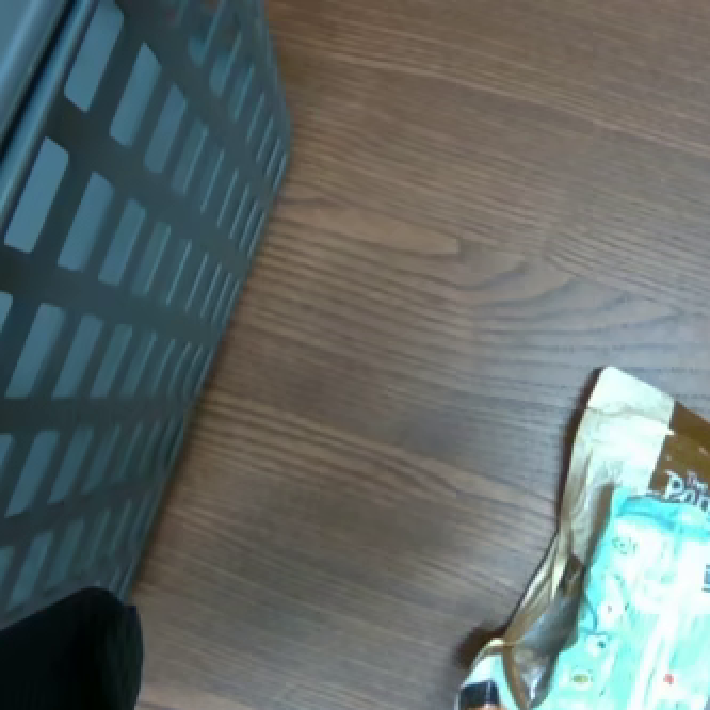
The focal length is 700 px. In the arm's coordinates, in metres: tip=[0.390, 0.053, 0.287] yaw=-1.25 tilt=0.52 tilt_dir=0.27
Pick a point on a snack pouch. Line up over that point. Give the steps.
Snack pouch: at (696, 514)
Where the gripper would land: (441, 480)
Error right in the image ≈ 0.128 m
Error up in the image ≈ -0.013 m
Image right, in the arm's axes = (cos(yaw), sin(yaw)) = (cos(-1.25), sin(-1.25)) = (0.315, -0.949)
Image up, in the arm's axes = (-sin(yaw), cos(yaw)) = (0.949, 0.315)
Move = error right × image right + error up × image up = 0.128 × (0.315, -0.949) + (-0.013) × (0.949, 0.315) = (0.028, -0.126) m
New position = tip + move = (0.390, 0.053) + (0.028, -0.126) = (0.418, -0.073) m
Distance to move = √(0.028² + (-0.126)²) = 0.129 m
Lined up already (within 0.02 m)? 0.129 ≥ 0.02, so no
